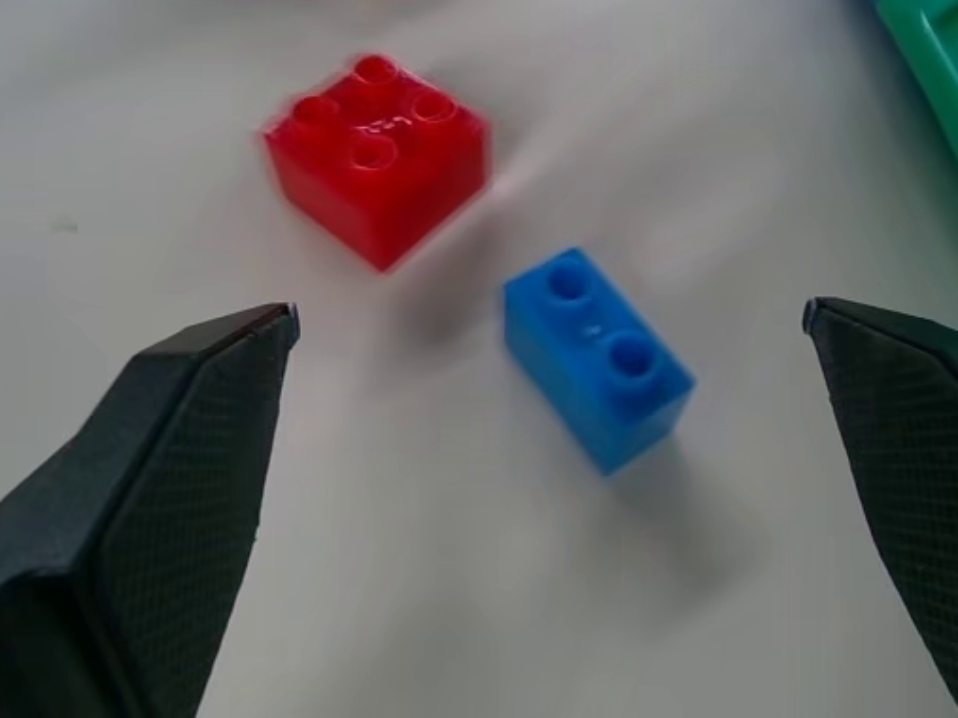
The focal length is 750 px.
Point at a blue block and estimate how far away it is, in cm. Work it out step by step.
Pixel: (599, 359)
Edge pixels: (529, 269), (657, 440)
Span in pixels = sqrt((657 - 529)**2 + (440 - 269)**2) = 214 px
Real span ~ 3.6 cm
Distance = focal length * real span / span in pixels = 750 * 3.6 / 214 = 12.6 cm
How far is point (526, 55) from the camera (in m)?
0.190
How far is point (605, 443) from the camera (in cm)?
12.0
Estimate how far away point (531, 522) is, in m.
0.123
